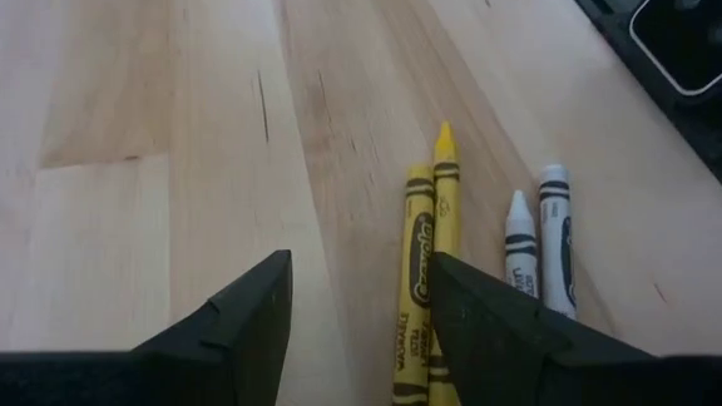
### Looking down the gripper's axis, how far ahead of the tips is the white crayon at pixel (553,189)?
24 mm

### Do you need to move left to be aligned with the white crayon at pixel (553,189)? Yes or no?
no

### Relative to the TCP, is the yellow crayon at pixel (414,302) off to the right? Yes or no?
yes

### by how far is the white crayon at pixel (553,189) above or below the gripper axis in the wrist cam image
up by 14 mm

